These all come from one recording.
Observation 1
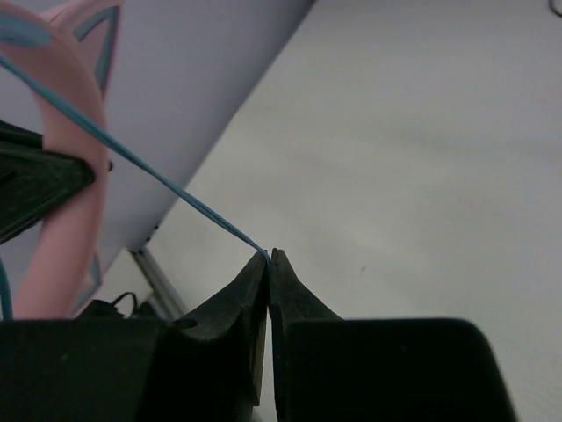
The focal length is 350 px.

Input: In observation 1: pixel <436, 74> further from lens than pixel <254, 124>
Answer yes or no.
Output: no
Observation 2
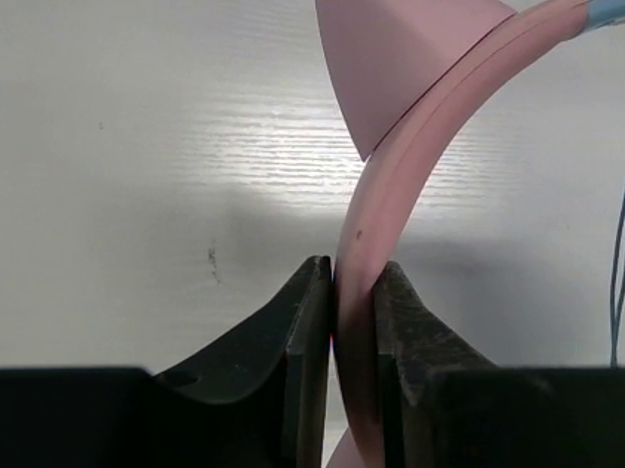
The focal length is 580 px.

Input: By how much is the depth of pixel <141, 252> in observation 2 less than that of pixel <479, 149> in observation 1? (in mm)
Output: 120 mm
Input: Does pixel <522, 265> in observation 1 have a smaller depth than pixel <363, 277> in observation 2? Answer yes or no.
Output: no
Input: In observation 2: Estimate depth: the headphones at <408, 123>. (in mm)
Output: 125 mm
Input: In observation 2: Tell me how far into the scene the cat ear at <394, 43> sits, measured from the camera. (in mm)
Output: 132 mm
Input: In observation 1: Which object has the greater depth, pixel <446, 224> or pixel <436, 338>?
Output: pixel <446, 224>
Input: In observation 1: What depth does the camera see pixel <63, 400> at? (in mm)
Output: 29 mm
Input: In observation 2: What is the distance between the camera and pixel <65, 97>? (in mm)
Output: 227 mm
